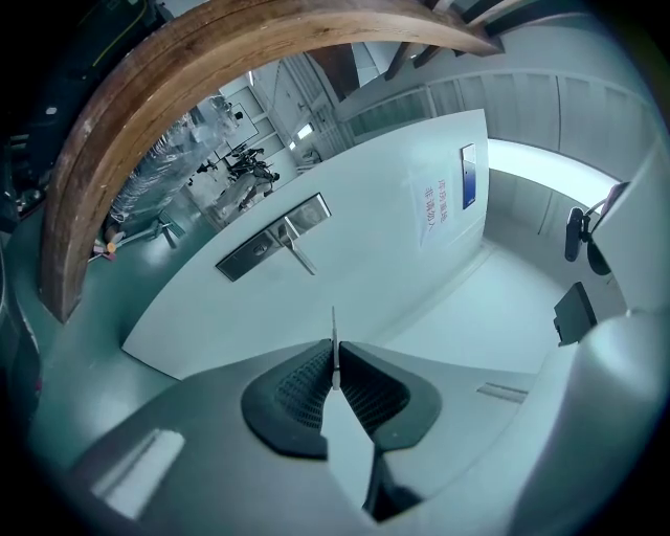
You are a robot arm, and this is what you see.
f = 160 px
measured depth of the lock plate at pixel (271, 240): 378 millimeters
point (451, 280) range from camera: 840 millimeters
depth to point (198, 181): 2285 millimeters
